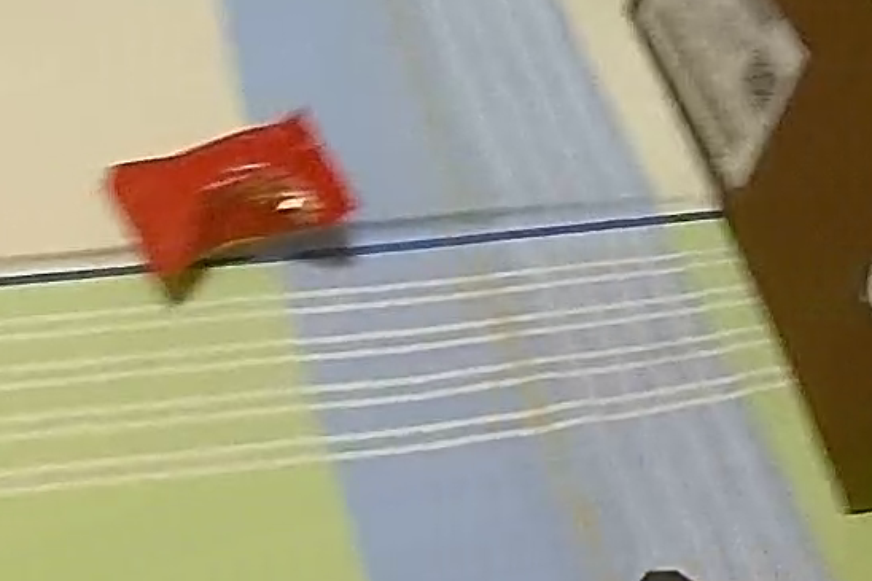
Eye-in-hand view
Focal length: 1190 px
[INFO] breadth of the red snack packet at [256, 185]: 1.3 inches
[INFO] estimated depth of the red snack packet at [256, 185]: 14.2 inches
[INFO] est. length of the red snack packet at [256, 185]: 2.6 inches
